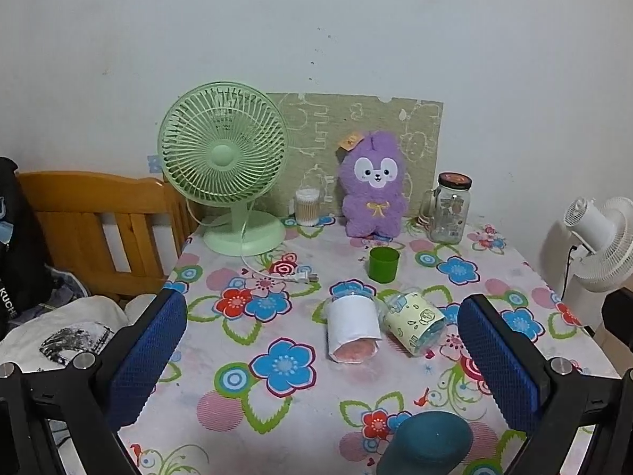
If someone said the purple plush toy is to the right of the white fan @ (596, 259) in this photo, would they be right?
No.
Does the white fan @ (596, 259) appear somewhere other than left of the photo's centre?
Yes.
If the green desk fan @ (224, 134) and the purple plush toy swapped places, which one would move leftward in the picture, the green desk fan @ (224, 134) or the purple plush toy?
The purple plush toy.
With y pointing up, when moving the mouse from the purple plush toy to the white fan @ (596, 259), is the vertical offset negative or positive?
Negative.
